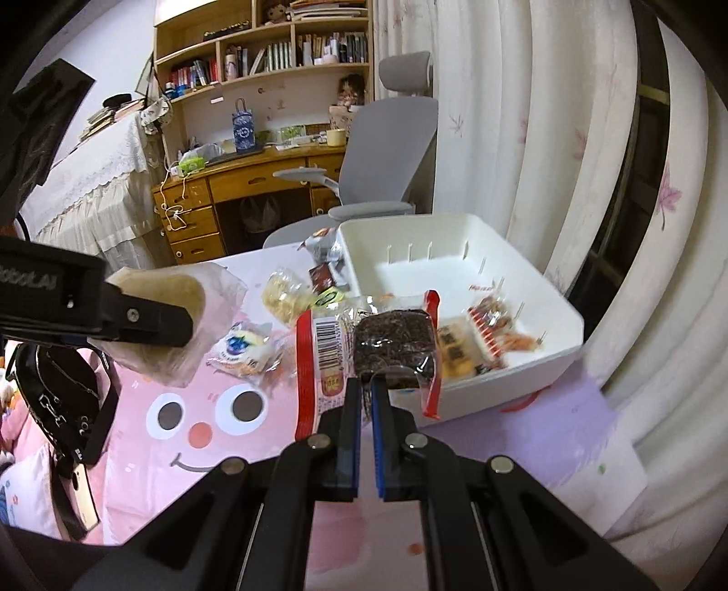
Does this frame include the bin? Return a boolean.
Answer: true
